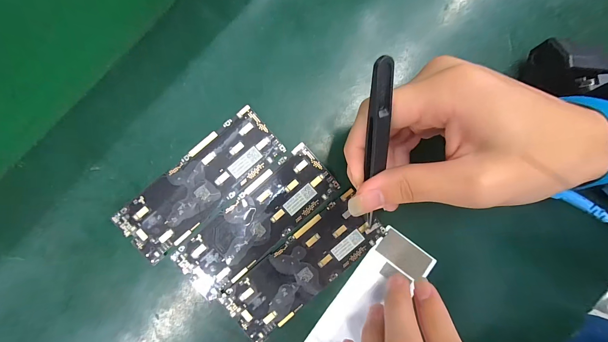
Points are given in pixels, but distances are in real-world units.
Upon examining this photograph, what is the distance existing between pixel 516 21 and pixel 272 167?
0.219m

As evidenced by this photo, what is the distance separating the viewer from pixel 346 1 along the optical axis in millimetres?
196

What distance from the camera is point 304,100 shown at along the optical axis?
19.7 centimetres

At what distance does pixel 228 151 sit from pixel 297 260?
9.4 centimetres

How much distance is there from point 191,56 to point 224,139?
63mm

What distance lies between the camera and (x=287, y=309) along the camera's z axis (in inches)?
7.51

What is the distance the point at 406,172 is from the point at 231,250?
0.430 feet

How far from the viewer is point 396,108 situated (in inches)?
5.30

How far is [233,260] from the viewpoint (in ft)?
0.625

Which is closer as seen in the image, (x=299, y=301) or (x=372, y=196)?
(x=372, y=196)

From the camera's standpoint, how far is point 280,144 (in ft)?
0.636

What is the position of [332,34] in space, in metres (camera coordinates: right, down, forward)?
(0.021, -0.102, 0.197)

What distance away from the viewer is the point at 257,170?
193 millimetres

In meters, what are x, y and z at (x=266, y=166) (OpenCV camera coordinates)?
(-0.027, -0.004, 0.193)

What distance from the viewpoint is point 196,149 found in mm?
191

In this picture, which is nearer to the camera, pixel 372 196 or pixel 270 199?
pixel 372 196

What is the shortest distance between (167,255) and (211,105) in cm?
11.3

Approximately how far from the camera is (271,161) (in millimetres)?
194

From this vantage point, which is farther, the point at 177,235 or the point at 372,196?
the point at 177,235

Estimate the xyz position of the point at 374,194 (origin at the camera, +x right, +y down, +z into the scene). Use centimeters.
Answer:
(4.0, 1.4, 14.9)

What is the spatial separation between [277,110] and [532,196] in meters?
0.159
